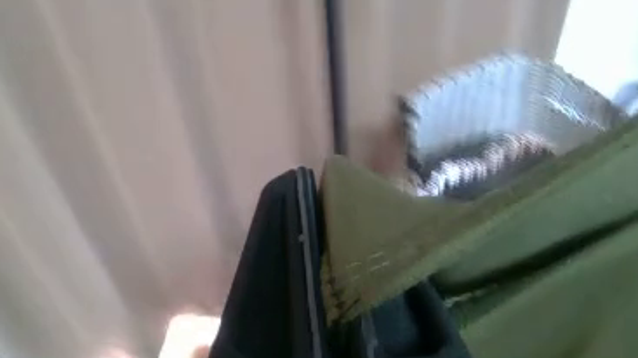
range to the spot at column 419, row 39: 42.9 in
range to the spot at column 79, row 325: 37.9 in
range to the spot at column 265, row 108: 38.0 in
range to the spot at column 190, row 318: 44.3 in
range to the spot at column 108, row 218: 34.9 in
